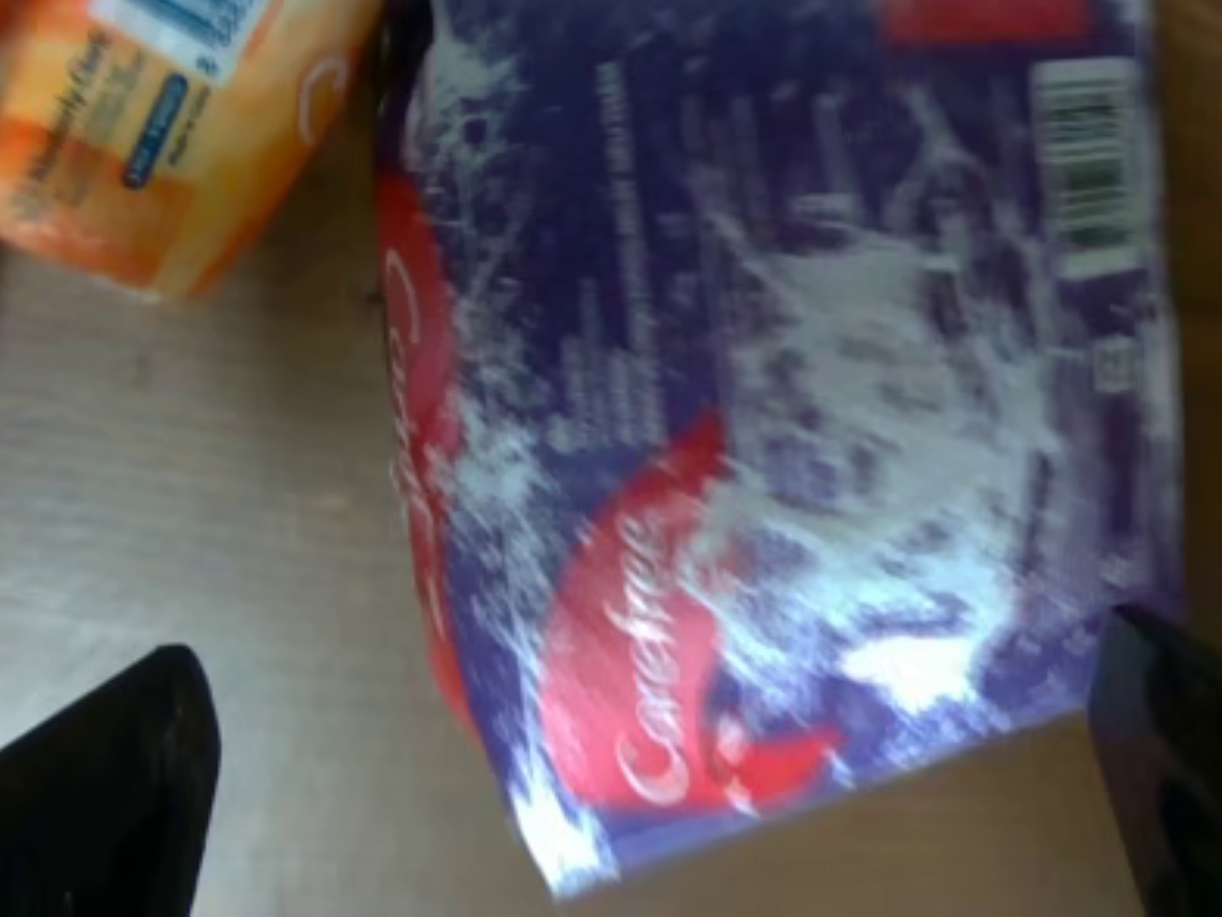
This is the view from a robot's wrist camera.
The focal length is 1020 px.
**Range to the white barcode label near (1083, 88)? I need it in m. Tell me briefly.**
Its depth is about 0.147 m.

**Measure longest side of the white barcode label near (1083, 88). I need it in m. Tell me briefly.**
0.032 m.

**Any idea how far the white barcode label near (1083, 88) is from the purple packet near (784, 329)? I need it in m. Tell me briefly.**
Just about 0.061 m.

